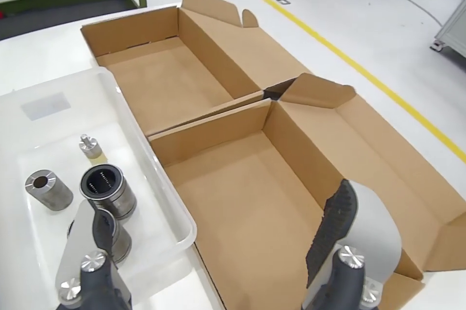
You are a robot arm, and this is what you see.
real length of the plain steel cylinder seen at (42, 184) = 61 millimetres.
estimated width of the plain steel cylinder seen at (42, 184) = 38 millimetres.
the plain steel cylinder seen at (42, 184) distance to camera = 304 millimetres.
